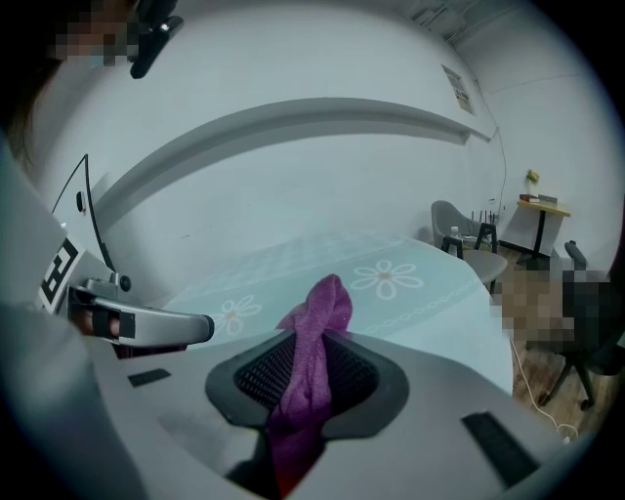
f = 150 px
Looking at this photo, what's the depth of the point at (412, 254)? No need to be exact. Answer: ~35 centimeters.
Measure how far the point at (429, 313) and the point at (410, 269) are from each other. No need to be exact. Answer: ~14 centimeters.
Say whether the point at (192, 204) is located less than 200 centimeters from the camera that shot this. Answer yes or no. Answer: Yes.
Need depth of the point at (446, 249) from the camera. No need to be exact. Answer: ~66 centimeters.
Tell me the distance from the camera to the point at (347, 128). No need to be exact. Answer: ~73 centimeters.
